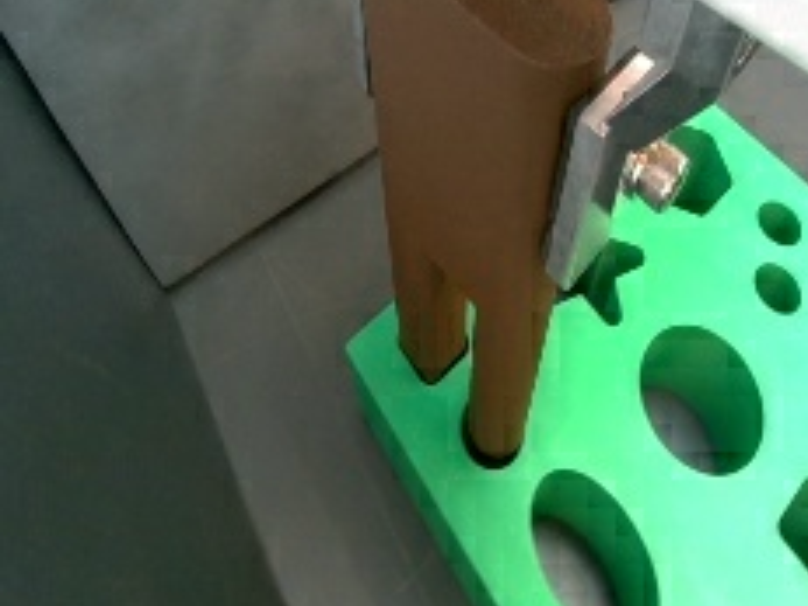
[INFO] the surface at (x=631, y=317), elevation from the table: 5.0 cm
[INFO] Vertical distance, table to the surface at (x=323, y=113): 2.9 cm
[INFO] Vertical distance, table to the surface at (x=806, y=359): 4.9 cm
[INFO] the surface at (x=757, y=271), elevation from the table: 4.8 cm
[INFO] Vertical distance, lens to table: 26.7 cm
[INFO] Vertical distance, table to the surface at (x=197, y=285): 0.0 cm
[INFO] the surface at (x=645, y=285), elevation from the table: 4.9 cm
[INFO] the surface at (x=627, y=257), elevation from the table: 4.1 cm
